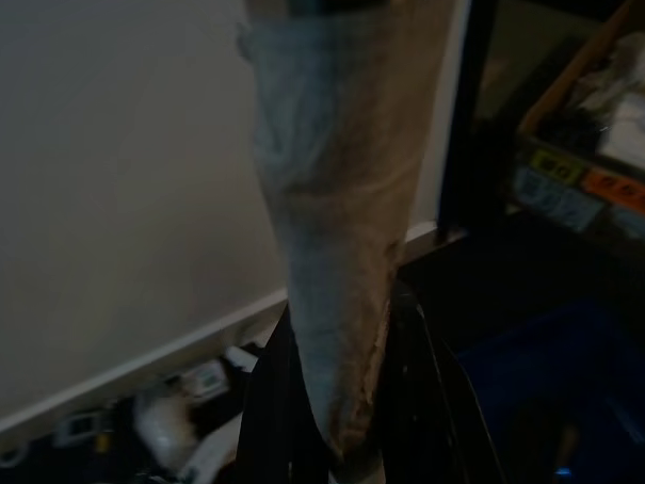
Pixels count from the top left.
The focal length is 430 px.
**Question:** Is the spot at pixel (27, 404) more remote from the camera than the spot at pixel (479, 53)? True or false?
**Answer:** True

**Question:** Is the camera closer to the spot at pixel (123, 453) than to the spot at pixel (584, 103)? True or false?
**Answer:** True

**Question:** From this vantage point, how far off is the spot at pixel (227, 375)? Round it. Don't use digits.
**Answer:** Sixty-six centimetres

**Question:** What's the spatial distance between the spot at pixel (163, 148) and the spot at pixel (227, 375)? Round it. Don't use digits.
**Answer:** Forty-one centimetres

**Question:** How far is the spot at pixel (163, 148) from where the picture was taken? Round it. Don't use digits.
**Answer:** Thirty-six centimetres

